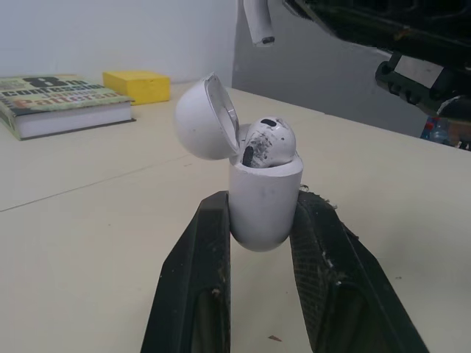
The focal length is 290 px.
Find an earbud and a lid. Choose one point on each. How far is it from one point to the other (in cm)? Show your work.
Earbud: pixel (270, 139), depth ≈ 7.5 cm
Lid: pixel (204, 121), depth ≈ 7.3 cm
Offset across the image ≈ 1.7 cm
Depth offset = 7.5 − 7.3 = 0.2 cm
Total distance = √(offset across the image² + depth offset²) = √(1.7² + 0.2²) = 1.7 cm
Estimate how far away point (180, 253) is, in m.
0.067
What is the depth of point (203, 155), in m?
0.079
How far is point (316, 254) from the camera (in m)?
0.066
